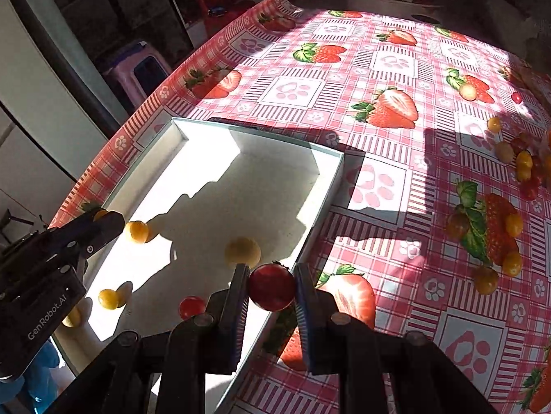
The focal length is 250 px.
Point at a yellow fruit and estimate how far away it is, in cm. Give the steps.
Location: (240, 249)
Edge pixels: (224, 250), (260, 253)
Size in the image = √((260 − 224)² + (253 − 250)²) = 36 px
Actual size ≈ 2.7 cm
Depth = focal length × actual size ÷ size in the image = 250 × 2.7 ÷ 36 = 18.8 cm
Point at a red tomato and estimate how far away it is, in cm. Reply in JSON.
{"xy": [190, 307], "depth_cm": 17.1}
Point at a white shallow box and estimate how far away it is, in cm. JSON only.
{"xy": [206, 184], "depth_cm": 25.1}
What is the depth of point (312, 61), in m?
0.342
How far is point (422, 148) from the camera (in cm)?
22.2
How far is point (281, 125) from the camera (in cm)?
27.6
